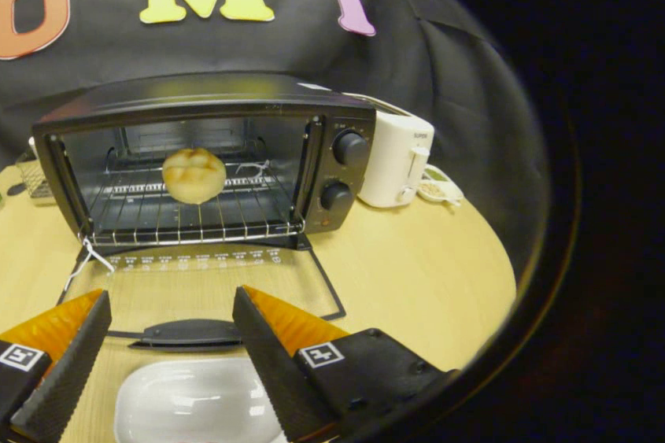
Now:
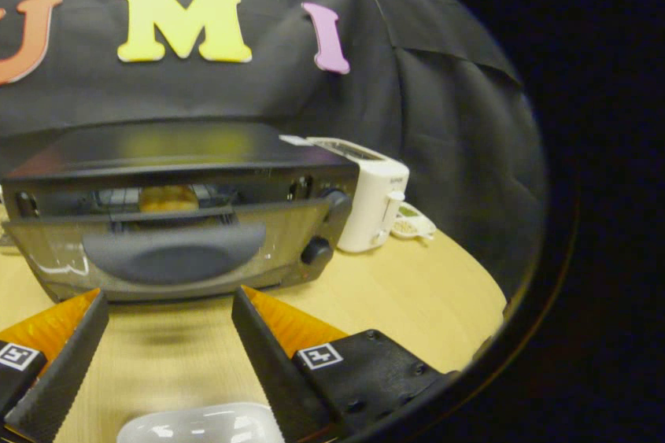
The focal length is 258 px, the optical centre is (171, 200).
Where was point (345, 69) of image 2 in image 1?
[370, 32]
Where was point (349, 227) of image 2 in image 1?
[371, 178]
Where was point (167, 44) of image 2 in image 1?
[187, 6]
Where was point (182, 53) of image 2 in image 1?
[204, 14]
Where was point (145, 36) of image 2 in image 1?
[166, 0]
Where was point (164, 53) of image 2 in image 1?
[185, 14]
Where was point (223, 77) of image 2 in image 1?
[246, 35]
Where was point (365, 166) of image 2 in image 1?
[386, 116]
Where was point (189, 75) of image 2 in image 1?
[212, 34]
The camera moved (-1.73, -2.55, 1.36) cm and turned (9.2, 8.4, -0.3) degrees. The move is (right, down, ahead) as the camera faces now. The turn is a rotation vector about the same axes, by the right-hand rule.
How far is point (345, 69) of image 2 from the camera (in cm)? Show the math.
Same point in image 1: (370, 32)
Lens distortion: too large to triangulate
Estimated depth ≈ 55.2 cm
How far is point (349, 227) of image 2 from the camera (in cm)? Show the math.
Same point in image 1: (371, 178)
Lens distortion: too large to triangulate
Estimated depth ≈ 30.6 cm
